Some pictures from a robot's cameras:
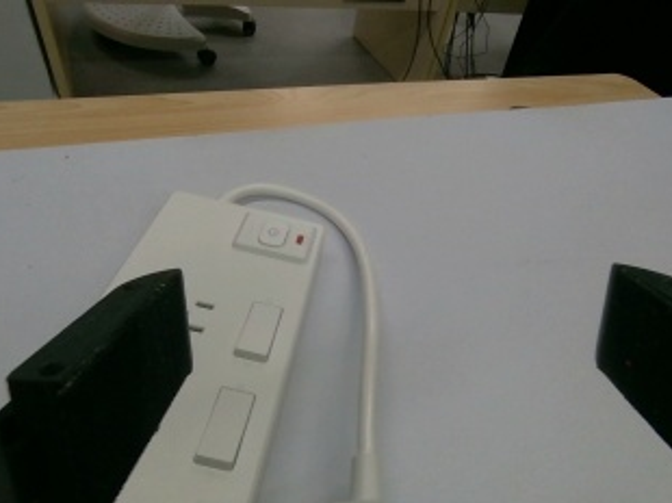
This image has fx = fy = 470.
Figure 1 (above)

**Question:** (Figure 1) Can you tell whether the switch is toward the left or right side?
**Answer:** left

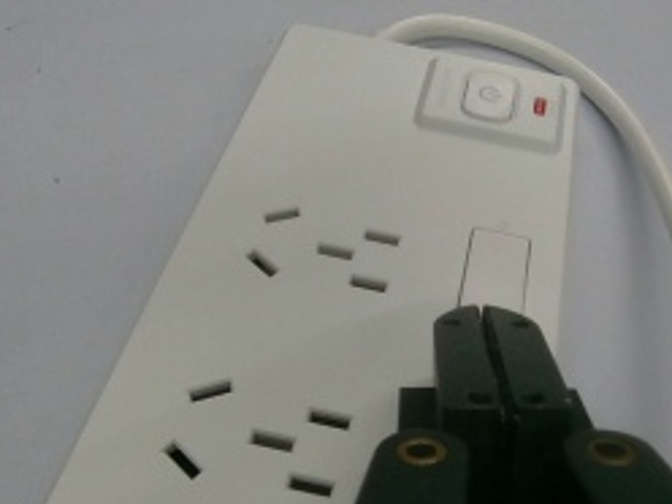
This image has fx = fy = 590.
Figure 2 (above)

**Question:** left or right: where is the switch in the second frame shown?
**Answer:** right

